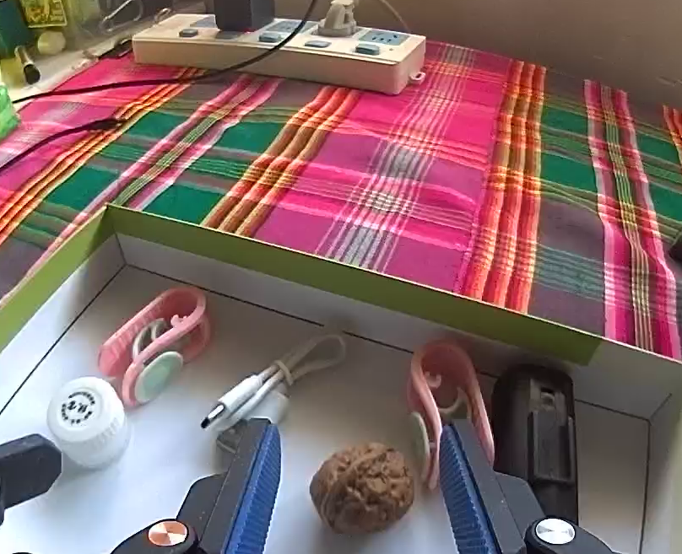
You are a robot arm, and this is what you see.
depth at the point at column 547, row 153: 31 centimetres
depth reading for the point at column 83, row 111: 35 centimetres
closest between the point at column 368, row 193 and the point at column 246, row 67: the point at column 368, row 193
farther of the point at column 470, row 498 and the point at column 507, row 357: the point at column 507, row 357
